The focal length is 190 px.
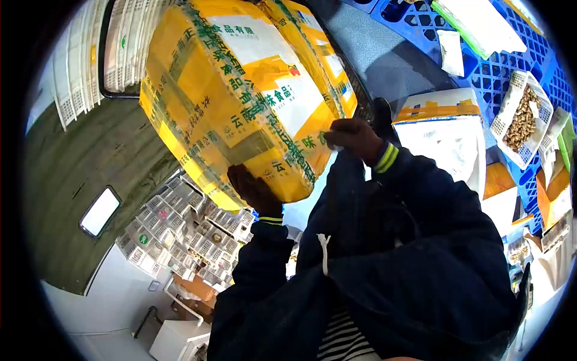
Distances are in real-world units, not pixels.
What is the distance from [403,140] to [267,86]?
653 mm

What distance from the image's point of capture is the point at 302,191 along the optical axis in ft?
1.282

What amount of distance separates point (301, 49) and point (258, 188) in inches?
16.89

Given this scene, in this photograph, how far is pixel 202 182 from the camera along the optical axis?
1.818ft

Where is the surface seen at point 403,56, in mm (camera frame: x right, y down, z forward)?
(524, -641, 688)

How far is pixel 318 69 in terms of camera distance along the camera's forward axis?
1.609 feet

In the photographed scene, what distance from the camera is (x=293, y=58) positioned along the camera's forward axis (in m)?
0.442

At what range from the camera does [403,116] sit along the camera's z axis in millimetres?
679

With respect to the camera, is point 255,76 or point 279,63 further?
point 279,63

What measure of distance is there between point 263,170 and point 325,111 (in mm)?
274

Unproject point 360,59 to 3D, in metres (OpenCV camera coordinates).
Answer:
(0.312, -0.643, 0.795)

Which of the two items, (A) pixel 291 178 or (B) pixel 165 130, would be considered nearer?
(A) pixel 291 178

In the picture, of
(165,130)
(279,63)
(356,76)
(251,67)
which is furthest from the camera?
(356,76)

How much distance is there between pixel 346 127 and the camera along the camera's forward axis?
31.6 centimetres

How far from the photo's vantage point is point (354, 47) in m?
0.755

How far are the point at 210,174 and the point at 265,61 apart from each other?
0.344 meters

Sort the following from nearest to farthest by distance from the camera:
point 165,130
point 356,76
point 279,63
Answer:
point 279,63 → point 165,130 → point 356,76

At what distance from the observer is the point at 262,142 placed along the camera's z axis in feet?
1.078

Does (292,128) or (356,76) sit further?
(356,76)

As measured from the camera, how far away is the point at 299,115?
406mm

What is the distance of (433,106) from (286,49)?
633 millimetres

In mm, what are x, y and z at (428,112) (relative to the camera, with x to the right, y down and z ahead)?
(518, -278, 593)

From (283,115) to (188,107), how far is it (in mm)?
225
